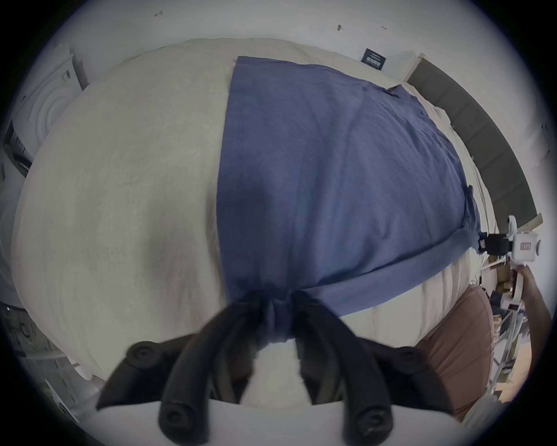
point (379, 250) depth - 13.1 centimeters
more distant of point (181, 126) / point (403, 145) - Point (403, 145)
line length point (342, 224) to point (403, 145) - 23.2 centimeters
